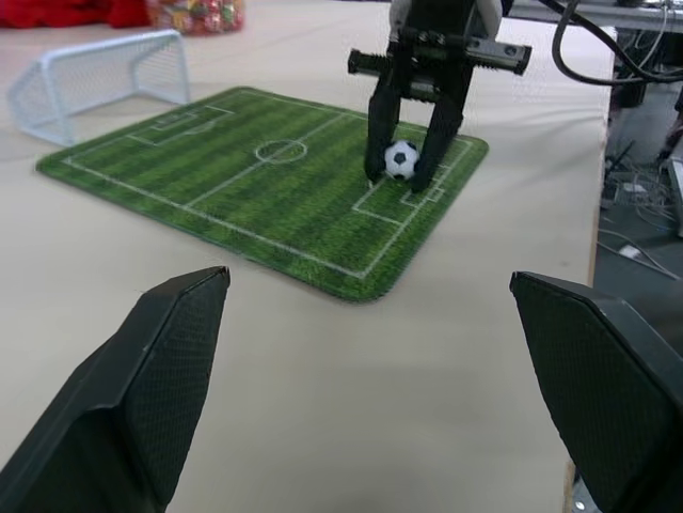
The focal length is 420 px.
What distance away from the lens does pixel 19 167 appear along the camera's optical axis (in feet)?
0.851

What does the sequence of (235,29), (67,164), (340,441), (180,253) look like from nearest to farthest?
(340,441)
(180,253)
(67,164)
(235,29)

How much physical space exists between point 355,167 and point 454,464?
18.5cm

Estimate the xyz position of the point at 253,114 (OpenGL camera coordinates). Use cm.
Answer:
(-6.7, 11.2, -33.0)

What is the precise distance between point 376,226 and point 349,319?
2.50 inches

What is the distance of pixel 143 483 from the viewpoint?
0.208 feet

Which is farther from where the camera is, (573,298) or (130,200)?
(130,200)

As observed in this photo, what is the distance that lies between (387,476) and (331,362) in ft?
0.137

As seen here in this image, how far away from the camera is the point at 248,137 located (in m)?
0.295

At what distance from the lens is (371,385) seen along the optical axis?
5.35 inches

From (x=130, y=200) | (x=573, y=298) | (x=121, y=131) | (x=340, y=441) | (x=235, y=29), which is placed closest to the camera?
(x=573, y=298)

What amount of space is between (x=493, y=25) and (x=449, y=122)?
68 mm

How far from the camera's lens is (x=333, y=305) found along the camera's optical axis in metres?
0.166

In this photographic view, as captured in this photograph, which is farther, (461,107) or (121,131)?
(121,131)

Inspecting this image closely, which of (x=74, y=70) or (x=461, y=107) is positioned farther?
(x=74, y=70)

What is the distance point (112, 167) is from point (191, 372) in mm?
223

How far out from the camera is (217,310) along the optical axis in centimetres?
9.6

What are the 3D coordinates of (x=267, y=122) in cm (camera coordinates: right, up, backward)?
(-5.4, 10.2, -31.8)

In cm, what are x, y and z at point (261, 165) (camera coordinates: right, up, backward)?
(-4.8, 5.7, -26.0)

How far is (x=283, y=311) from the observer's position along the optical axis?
163mm

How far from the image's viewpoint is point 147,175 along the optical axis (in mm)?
248

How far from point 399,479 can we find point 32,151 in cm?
30.7

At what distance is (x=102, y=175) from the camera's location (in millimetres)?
247
